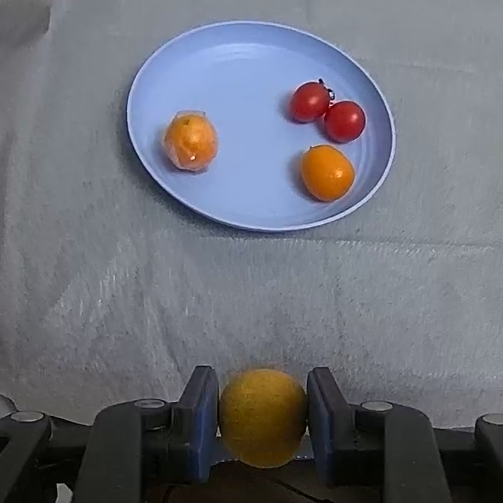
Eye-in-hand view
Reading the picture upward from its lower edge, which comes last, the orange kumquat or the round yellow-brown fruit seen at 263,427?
the orange kumquat
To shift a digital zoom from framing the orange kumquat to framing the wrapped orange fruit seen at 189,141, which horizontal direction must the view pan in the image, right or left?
left
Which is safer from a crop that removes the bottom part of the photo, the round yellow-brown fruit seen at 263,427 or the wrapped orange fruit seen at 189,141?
the wrapped orange fruit
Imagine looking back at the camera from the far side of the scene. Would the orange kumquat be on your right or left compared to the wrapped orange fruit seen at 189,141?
left
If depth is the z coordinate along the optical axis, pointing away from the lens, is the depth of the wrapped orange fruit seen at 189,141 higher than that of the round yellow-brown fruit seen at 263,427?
yes
